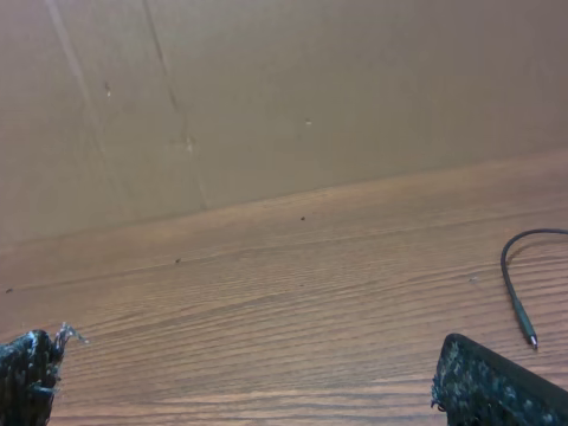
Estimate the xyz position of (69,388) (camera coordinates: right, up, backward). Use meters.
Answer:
(-0.202, -0.166, -0.345)

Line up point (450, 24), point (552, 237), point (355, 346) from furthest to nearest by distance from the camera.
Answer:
point (450, 24), point (552, 237), point (355, 346)

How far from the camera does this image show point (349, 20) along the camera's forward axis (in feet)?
1.740

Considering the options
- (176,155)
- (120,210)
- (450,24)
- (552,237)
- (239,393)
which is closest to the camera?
(239,393)

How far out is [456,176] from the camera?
577mm

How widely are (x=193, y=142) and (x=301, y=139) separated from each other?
172mm

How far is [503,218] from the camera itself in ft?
1.507

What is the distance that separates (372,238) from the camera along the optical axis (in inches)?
18.67

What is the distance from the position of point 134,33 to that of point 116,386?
471 mm

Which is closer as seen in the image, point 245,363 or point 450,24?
point 245,363

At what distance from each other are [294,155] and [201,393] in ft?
1.289

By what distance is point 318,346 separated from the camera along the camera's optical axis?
0.339 m

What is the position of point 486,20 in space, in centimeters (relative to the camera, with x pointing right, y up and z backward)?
(26.9, 25.7, -52.9)

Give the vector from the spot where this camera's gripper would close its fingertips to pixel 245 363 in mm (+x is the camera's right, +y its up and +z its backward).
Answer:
(-26, -98, -241)

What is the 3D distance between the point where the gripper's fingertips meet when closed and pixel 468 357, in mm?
48

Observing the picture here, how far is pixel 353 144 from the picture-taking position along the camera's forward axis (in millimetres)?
605

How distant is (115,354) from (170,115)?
14.42 inches

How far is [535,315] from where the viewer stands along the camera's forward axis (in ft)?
1.075

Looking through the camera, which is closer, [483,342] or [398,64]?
[483,342]

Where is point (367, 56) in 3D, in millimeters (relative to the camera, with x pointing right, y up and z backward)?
(117, 222, -550)

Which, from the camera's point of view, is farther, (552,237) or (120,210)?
(120,210)

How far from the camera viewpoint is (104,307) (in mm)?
452

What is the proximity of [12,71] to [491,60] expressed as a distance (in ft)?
2.333

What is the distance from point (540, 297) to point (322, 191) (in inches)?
13.50

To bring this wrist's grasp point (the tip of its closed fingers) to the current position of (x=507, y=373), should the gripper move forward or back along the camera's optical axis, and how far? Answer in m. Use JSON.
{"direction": "back", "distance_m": 0.019}

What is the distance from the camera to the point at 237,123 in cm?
59.4

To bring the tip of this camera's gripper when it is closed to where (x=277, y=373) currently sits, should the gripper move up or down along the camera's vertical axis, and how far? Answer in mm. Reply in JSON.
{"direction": "down", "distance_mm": 99}
